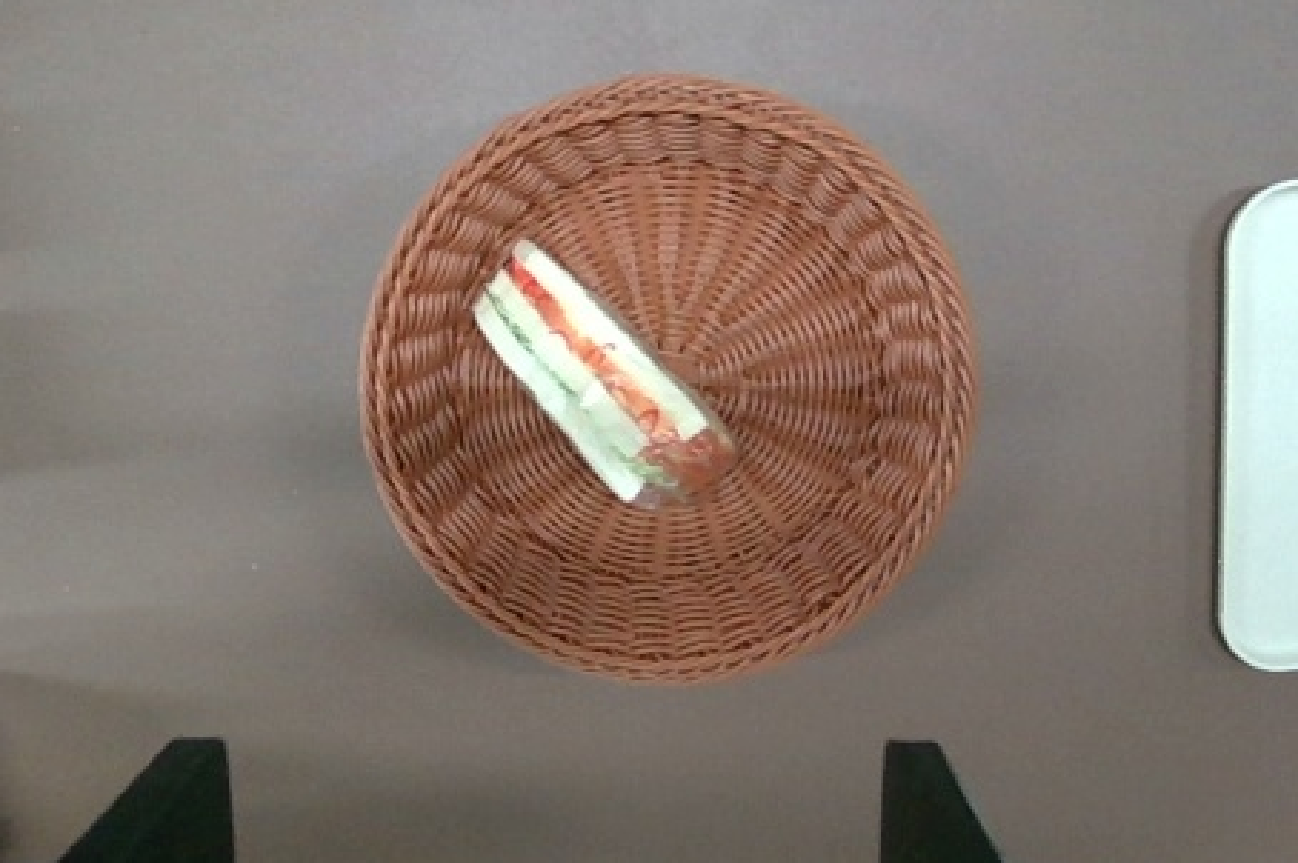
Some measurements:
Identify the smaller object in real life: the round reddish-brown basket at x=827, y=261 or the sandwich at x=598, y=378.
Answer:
the sandwich
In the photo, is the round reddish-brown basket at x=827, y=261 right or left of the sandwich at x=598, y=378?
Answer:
right
